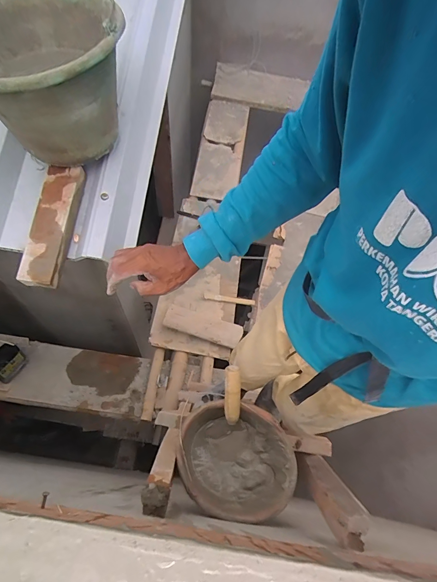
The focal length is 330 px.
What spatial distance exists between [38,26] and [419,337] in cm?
73.4

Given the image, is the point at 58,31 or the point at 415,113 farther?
the point at 58,31

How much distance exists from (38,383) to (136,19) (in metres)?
1.634

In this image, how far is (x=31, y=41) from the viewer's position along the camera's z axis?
1.953 ft

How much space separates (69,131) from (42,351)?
5.351 feet

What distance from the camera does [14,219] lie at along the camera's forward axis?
23.56 inches

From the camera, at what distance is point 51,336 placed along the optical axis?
2.404 m

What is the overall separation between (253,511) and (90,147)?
747 millimetres

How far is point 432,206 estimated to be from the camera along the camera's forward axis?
22.0 centimetres

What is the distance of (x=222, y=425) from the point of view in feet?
2.404

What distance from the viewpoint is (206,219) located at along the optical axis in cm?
49.7

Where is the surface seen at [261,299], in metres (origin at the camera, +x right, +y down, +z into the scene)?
(0.261, 0.067, 2.063)

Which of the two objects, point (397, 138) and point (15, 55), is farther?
point (15, 55)

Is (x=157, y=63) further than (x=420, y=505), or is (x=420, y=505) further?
(x=420, y=505)

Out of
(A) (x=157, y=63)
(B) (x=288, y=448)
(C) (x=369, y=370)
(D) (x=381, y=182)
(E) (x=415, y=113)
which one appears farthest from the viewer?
(A) (x=157, y=63)

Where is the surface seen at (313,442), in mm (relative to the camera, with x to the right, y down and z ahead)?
(235, 383, 799)

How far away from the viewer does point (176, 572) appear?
0.243 meters

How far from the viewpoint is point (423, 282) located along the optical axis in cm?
24.2

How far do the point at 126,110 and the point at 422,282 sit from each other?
0.628 metres

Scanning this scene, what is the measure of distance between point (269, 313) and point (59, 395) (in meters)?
1.484

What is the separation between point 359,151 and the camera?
0.288 metres

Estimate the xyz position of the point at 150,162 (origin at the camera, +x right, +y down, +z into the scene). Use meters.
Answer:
(-0.140, -0.256, 0.691)

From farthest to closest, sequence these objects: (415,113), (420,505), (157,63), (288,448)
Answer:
1. (420,505)
2. (157,63)
3. (288,448)
4. (415,113)
